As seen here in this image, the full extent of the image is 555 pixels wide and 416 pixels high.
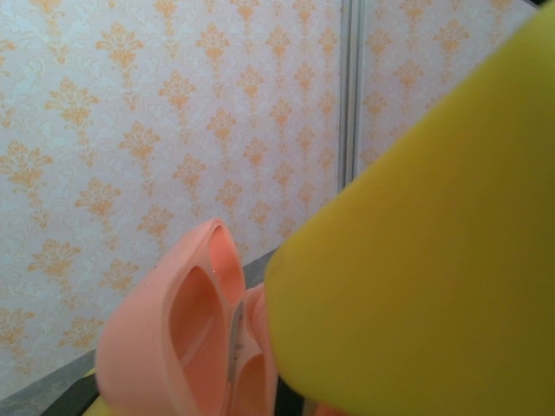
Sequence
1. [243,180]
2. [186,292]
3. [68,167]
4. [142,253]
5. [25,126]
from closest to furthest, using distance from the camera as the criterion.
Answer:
[186,292]
[25,126]
[68,167]
[142,253]
[243,180]

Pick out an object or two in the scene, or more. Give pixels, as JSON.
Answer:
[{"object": "case", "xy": [186, 338]}]

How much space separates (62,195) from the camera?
1.397ft

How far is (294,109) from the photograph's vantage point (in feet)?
2.234

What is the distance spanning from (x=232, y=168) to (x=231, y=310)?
0.542 metres

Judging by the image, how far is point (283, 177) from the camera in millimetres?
708

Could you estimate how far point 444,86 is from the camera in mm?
640

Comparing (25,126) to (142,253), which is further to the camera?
(142,253)

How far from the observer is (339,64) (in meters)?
0.744

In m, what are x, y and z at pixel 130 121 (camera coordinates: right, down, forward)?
(-0.195, -0.119, 0.462)

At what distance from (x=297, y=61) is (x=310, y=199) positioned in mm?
302

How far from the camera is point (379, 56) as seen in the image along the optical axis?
2.317ft

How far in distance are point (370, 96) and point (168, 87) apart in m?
0.454

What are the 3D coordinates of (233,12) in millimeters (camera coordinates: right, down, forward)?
(-62, -308, 530)

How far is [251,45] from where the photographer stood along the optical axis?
1.870 feet

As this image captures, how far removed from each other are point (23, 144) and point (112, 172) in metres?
0.104

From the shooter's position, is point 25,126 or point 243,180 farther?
point 243,180

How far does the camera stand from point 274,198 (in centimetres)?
70.7
